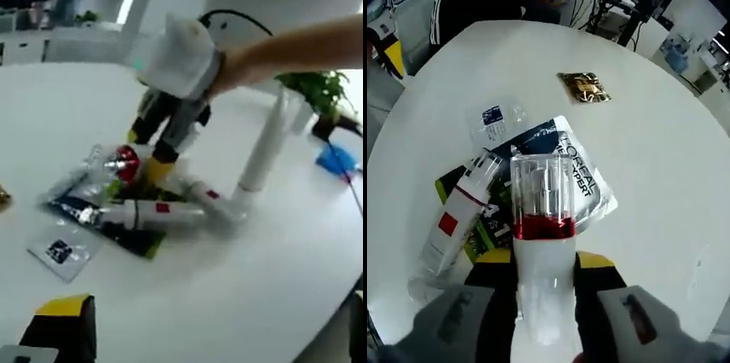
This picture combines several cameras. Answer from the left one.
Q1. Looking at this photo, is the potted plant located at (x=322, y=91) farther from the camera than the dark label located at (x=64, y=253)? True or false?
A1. true

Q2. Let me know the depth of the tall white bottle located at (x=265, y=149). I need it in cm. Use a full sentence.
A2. From the viewpoint of this photo, the tall white bottle located at (x=265, y=149) is 31cm away.

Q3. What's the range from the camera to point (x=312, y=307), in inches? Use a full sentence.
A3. The depth of point (x=312, y=307) is 9in.

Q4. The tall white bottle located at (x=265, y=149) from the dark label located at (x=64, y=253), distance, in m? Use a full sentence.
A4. The 3D distance between the tall white bottle located at (x=265, y=149) and the dark label located at (x=64, y=253) comes to 0.27m.

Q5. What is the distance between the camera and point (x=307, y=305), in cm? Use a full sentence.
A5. The depth of point (x=307, y=305) is 23cm.

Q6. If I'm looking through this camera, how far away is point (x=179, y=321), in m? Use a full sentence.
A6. From the lens, point (x=179, y=321) is about 0.19m away.

